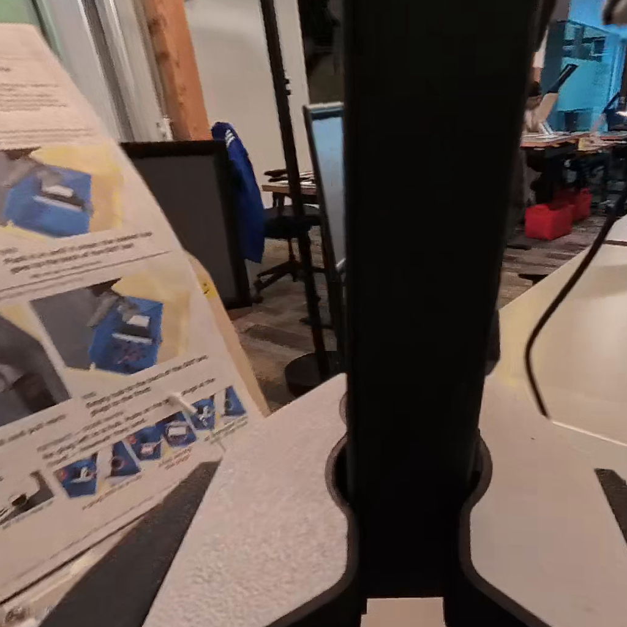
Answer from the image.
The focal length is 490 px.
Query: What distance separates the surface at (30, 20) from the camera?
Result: ~4008 mm
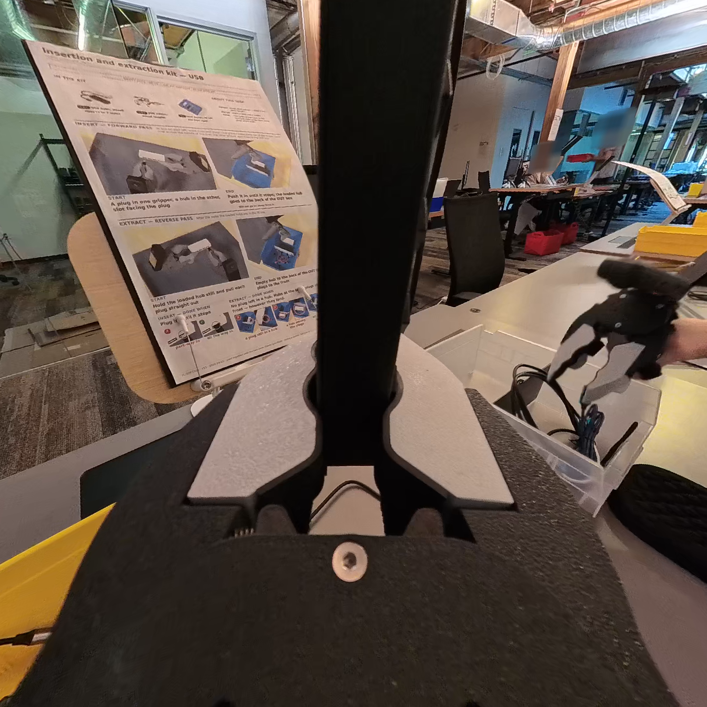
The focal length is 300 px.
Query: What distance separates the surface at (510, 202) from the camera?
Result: ~4341 mm
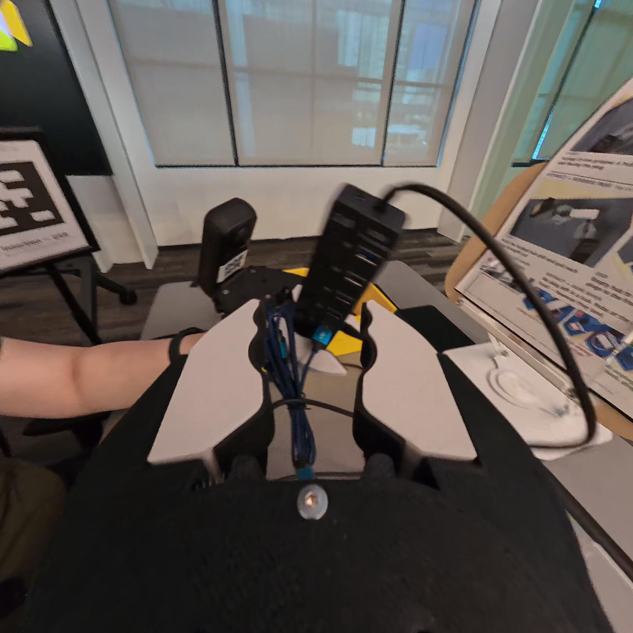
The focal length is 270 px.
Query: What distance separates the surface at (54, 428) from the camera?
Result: ~517 mm
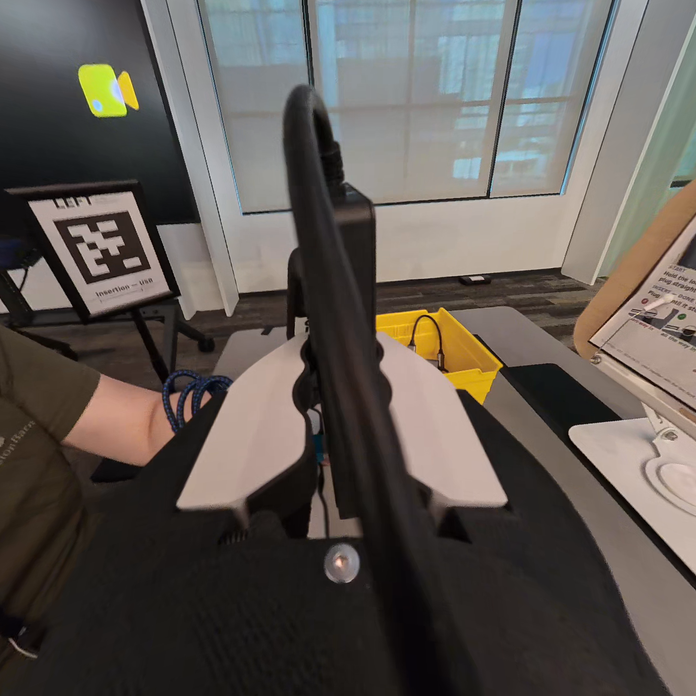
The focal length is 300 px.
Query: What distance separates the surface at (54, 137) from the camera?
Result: ~1122 mm
